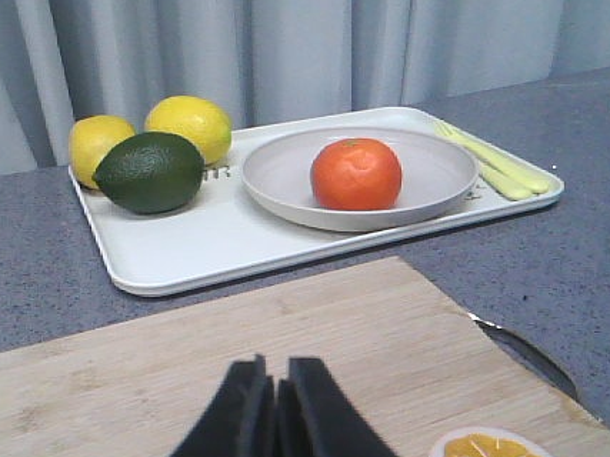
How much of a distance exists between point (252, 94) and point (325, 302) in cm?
41.8

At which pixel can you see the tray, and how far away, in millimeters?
(205, 236), 539 millimeters

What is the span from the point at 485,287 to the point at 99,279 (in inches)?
10.42

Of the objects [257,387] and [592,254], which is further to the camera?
[592,254]

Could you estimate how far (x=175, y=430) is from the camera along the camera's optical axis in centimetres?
33.3

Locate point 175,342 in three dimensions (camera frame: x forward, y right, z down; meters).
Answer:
(0.395, -0.074, 0.065)

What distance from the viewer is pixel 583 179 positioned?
2.075ft

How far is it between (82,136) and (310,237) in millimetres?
219

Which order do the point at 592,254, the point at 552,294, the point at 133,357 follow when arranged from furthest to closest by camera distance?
the point at 592,254 → the point at 552,294 → the point at 133,357

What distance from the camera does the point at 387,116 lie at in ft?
2.561

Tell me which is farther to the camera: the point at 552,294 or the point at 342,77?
the point at 342,77

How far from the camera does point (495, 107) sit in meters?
0.823

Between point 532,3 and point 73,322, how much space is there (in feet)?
2.312

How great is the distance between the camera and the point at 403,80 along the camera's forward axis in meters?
0.850

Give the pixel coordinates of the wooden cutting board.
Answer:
(176, 430)

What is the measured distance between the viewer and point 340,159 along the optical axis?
0.526 meters

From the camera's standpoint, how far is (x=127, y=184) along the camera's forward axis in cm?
53.9

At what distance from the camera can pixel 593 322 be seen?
0.434m

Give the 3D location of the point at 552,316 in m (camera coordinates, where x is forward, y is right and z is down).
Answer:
(0.440, 0.152, 0.054)
